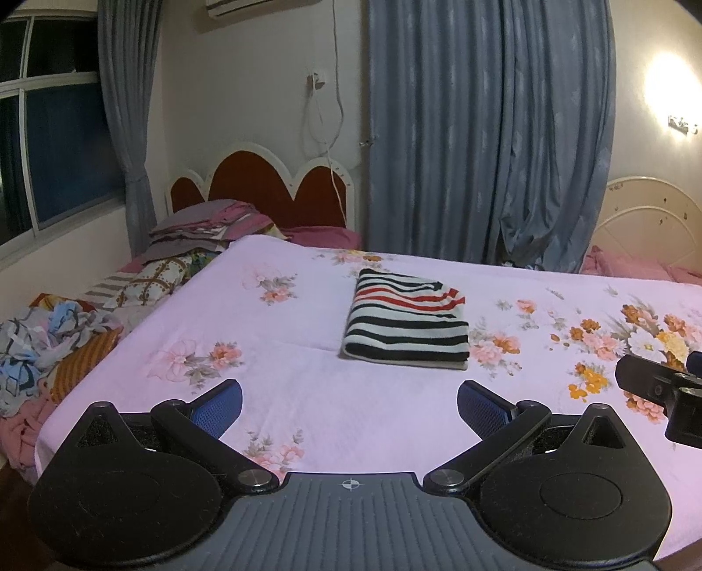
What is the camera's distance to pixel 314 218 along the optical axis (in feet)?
6.540

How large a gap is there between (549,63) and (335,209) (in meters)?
1.602

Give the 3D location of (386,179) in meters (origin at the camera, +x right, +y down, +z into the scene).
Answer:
(0.200, -0.708, 1.787)

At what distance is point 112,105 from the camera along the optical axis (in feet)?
4.450

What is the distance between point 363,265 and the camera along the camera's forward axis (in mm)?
870

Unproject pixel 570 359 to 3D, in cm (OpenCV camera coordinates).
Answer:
(41.9, 10.9, 52.1)

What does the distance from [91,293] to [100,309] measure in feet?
1.035

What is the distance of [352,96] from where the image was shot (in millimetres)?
1662

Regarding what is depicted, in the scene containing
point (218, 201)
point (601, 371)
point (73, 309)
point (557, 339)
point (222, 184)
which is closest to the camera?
point (601, 371)

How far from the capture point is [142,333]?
568 millimetres

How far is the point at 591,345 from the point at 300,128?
1.894 m

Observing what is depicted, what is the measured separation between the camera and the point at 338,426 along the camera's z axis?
427mm

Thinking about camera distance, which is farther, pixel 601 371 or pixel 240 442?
pixel 601 371

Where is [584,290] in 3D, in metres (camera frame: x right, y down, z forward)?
(0.653, -0.035, 0.752)

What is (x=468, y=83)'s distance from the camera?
56.21 inches

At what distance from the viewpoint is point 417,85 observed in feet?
4.928

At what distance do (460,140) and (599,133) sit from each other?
0.867 m

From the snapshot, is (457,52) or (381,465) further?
(457,52)

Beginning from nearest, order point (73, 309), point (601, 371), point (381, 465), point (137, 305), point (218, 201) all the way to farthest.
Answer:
point (381, 465)
point (601, 371)
point (73, 309)
point (137, 305)
point (218, 201)

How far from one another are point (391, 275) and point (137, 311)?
3.612ft

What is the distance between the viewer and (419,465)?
1.209 ft

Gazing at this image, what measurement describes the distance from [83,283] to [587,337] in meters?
2.329

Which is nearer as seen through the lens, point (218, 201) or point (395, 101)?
point (395, 101)
